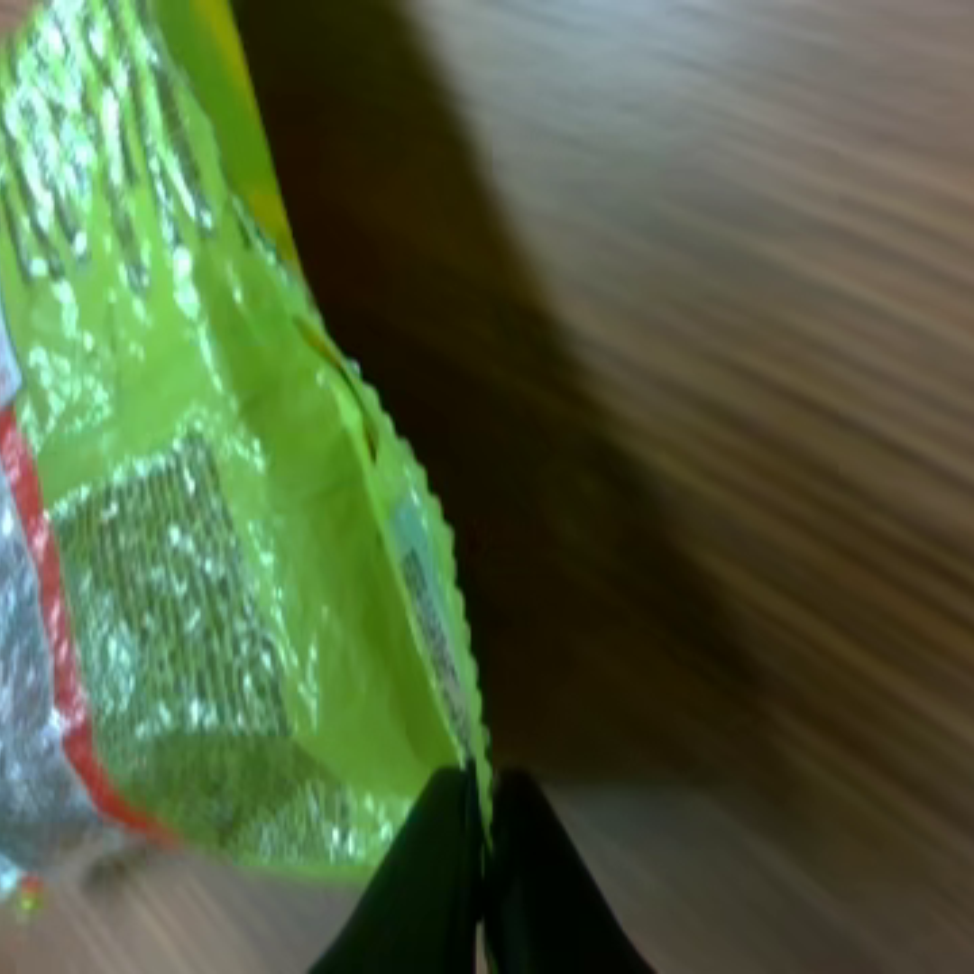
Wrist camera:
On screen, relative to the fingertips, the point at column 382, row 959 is lower.
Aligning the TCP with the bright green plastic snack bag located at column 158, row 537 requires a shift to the left.
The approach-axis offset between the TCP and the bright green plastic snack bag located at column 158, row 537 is 4 cm.
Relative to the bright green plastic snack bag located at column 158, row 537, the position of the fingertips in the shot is lower.
